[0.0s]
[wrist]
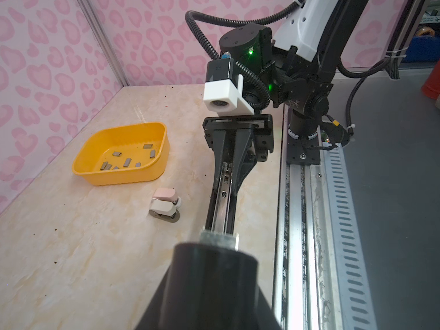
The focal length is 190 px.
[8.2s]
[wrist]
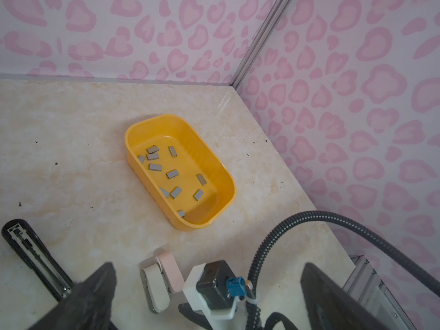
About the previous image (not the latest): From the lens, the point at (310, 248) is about 14 inches away.
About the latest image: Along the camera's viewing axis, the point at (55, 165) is 13 inches out.
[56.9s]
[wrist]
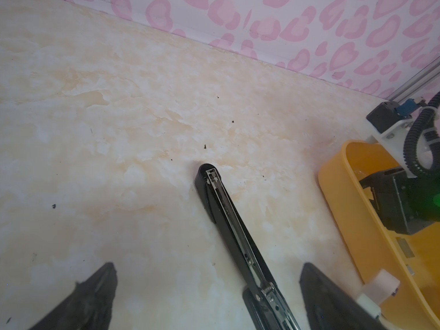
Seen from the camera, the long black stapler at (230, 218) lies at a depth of 9 inches.
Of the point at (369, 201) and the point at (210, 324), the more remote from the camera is the point at (369, 201).
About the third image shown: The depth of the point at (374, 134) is 11 inches.
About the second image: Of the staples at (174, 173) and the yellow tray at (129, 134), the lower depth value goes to the yellow tray.
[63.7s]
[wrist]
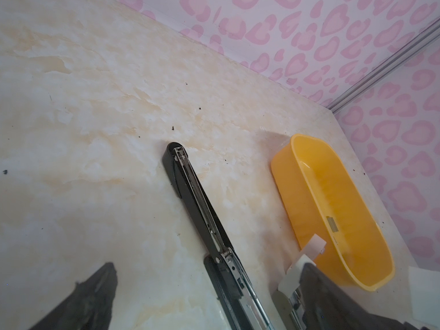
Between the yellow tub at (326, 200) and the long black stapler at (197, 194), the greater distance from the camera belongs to the yellow tub.
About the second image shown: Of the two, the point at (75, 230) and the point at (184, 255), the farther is the point at (184, 255).
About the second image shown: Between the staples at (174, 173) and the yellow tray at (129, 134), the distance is 5 inches.
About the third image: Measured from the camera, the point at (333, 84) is 23 inches away.
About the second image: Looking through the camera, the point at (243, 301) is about 8 inches away.
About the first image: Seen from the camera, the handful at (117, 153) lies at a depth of 22 inches.
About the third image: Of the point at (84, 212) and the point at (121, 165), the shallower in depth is the point at (84, 212).
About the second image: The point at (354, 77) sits 22 inches from the camera.
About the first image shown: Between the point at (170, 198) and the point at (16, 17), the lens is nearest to the point at (170, 198).
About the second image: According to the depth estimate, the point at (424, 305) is 22 inches from the camera.
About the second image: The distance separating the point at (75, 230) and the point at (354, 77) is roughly 29 inches.
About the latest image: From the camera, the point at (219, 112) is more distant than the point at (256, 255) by 4 inches.
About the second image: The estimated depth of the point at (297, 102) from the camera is 27 inches.
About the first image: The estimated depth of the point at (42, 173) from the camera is 22 inches.
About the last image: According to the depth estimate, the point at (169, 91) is 13 inches from the camera.
